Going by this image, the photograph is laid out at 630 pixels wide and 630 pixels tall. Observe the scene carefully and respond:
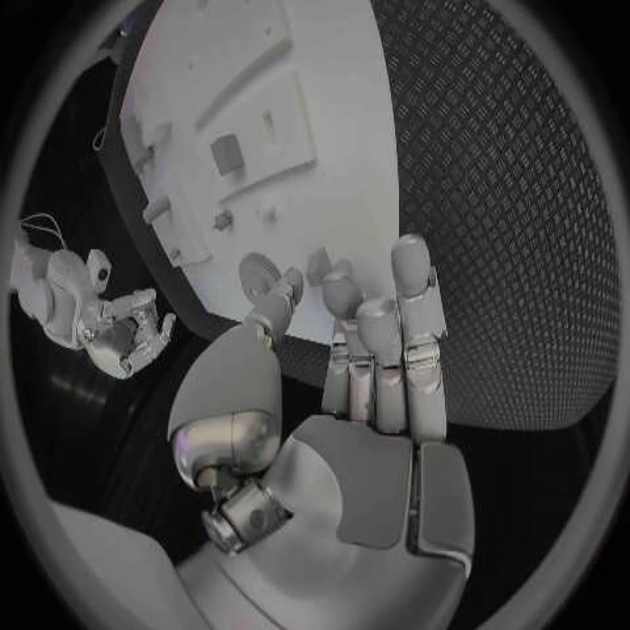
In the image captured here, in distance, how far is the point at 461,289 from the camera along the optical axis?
11.6 centimetres

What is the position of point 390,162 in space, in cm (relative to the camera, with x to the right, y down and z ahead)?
(4.5, -7.5, 8.9)

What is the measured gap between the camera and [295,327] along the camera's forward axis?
233 mm

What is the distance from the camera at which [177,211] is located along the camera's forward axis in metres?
0.17

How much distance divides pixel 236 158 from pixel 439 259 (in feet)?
0.54

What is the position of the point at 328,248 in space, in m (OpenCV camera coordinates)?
(0.009, -0.044, 0.144)

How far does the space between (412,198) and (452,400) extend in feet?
0.74

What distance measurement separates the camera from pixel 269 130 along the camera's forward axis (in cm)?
9.2

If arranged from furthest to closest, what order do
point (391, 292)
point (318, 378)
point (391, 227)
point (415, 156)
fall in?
point (318, 378), point (391, 292), point (391, 227), point (415, 156)

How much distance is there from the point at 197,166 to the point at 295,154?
0.398 feet

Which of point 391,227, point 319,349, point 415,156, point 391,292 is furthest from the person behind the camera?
point 319,349

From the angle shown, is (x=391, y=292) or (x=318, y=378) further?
(x=318, y=378)

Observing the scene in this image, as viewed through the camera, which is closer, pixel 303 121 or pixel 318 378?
pixel 303 121

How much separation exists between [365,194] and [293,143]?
0.06 m

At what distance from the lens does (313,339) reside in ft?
0.76

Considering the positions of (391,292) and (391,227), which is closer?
(391,227)

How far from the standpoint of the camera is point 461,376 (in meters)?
0.17

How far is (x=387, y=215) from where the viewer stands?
0.11m

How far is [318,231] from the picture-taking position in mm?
139

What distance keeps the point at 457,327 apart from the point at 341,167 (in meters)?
0.15

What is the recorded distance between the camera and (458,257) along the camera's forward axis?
10.4 centimetres

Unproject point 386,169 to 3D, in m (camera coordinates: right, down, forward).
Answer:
(0.043, -0.073, 0.093)

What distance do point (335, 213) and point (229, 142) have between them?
0.09 m
